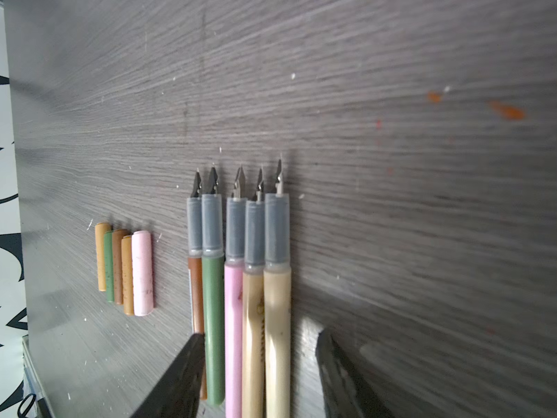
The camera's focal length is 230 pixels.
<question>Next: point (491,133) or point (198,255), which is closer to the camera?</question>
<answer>Should be point (491,133).</answer>
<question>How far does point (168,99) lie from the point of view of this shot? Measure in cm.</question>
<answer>It's roughly 14.6 centimetres from the lens.</answer>
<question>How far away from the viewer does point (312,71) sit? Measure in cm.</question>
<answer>It's roughly 9.3 centimetres from the lens.</answer>
